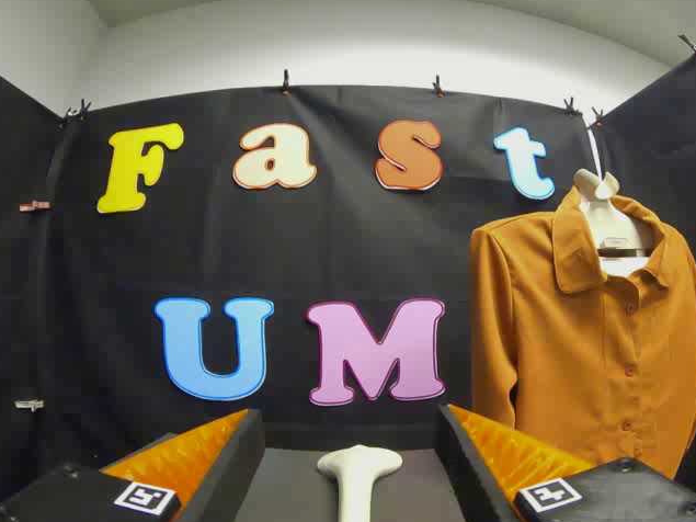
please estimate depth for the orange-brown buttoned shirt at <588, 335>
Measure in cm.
37.8 centimeters.
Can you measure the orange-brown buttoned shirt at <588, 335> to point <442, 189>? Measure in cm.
68.9 centimeters.
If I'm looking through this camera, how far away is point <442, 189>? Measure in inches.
38.3 inches.
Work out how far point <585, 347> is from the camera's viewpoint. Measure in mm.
375 millimeters.
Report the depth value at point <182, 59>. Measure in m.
1.115 meters.
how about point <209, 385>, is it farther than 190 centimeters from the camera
No.
